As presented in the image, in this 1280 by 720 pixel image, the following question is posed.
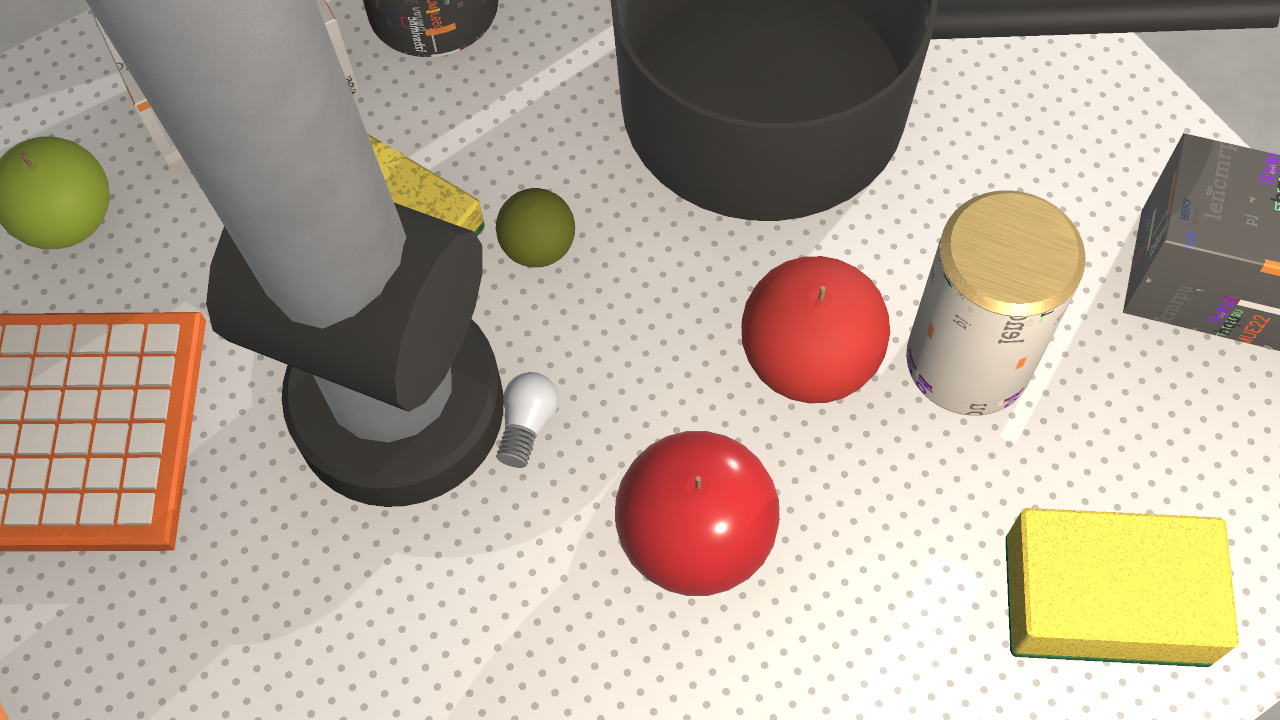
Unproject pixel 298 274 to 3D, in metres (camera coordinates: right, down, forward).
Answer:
(-0.133, -0.033, 0.589)

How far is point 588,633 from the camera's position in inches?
29.35

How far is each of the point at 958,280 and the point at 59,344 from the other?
0.465 meters

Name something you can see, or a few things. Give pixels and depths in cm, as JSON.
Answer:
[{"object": "bulb", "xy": [525, 416], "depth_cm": 76.9}, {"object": "ball", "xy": [535, 227], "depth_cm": 79.8}]

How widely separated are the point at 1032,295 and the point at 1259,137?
1.440 m

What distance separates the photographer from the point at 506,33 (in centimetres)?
90.1

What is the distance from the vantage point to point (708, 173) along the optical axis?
0.810 metres

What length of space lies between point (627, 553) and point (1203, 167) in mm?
346

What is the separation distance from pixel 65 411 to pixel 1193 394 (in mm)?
585

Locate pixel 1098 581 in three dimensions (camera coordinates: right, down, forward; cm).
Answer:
(21.4, 10.3, 70.9)

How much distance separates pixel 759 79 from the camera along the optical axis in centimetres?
87.8

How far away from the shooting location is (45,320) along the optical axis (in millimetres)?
810

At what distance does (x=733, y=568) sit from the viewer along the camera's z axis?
0.704m

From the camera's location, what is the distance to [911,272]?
827 millimetres

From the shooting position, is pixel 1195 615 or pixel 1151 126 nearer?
pixel 1195 615

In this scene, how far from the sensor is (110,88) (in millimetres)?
890

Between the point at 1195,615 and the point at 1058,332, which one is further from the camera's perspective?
the point at 1058,332

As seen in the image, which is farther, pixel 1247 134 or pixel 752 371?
pixel 1247 134
